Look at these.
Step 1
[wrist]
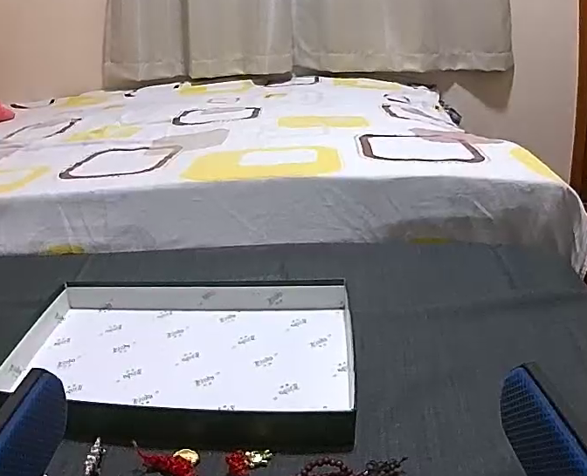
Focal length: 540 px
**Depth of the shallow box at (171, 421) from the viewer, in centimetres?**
38.8 centimeters.

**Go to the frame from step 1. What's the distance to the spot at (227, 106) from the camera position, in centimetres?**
159.1 centimeters.

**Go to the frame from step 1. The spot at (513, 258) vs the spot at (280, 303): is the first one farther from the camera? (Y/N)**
Y.

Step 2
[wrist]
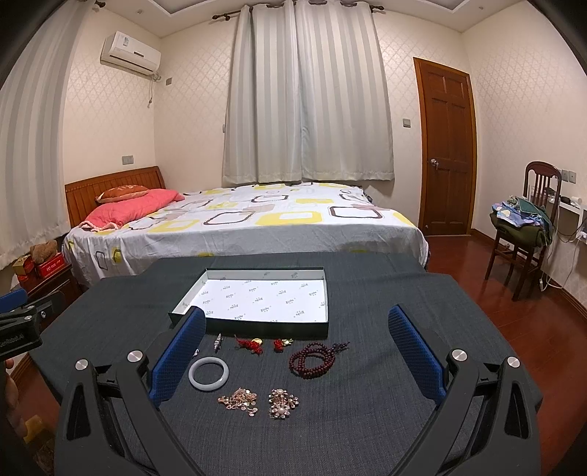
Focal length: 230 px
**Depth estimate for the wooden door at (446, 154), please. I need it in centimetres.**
189.8 centimeters.

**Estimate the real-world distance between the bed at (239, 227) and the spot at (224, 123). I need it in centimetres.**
170.5 centimeters.

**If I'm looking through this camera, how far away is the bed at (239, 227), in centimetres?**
82.8 centimeters.

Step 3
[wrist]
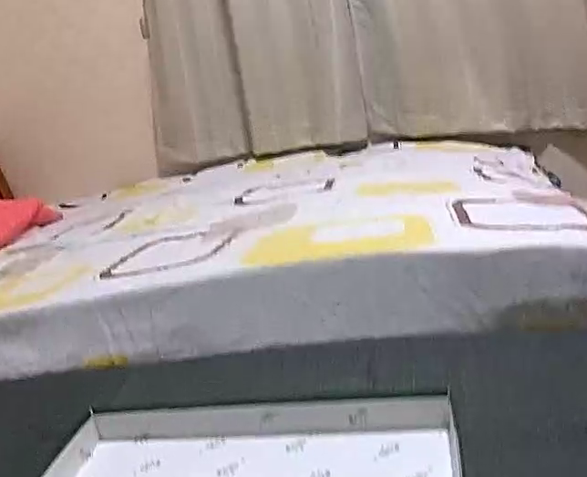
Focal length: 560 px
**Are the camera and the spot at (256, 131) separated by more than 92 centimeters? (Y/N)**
Y.

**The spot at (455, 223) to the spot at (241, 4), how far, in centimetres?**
147.1 centimeters.

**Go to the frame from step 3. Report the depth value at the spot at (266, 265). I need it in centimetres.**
70.3 centimeters.

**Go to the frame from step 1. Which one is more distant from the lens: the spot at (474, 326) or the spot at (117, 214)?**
The spot at (117, 214).

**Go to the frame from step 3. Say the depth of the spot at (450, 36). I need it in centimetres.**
182.9 centimeters.

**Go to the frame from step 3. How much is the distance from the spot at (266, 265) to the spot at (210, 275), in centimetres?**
7.7 centimeters.

